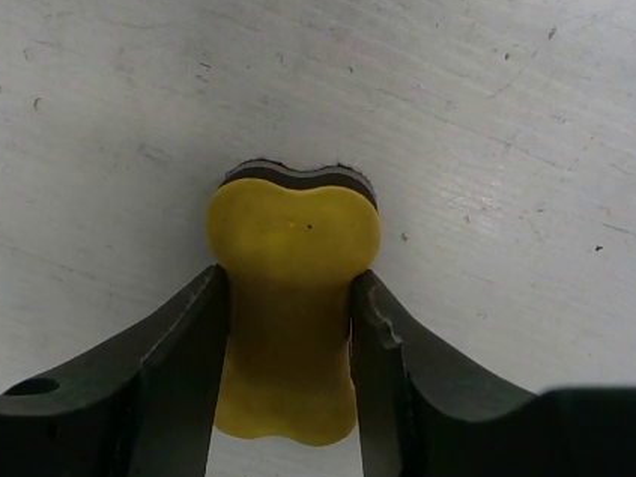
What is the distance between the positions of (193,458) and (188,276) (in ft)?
0.202

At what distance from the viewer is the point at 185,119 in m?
0.142

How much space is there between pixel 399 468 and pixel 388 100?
0.299 ft

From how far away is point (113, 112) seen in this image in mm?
142

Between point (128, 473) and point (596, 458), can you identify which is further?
point (128, 473)

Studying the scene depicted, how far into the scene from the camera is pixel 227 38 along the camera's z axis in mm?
134

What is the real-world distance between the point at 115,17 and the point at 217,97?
2.9 centimetres

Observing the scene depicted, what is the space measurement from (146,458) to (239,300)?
0.066 m

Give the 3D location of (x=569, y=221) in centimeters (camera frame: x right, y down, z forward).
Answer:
(6.4, -0.4, 15.0)

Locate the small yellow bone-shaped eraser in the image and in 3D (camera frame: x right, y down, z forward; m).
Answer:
(292,243), at (-0.006, 0.001, 0.134)

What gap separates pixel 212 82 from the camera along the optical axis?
138mm

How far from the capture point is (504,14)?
13.0 centimetres

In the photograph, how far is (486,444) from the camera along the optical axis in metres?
0.046

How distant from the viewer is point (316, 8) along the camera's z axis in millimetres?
131

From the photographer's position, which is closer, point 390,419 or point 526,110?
point 390,419

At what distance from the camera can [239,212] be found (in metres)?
0.132

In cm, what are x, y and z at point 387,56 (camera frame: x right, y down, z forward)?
(1.6, -4.2, 13.5)

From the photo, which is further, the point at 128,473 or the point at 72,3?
the point at 72,3
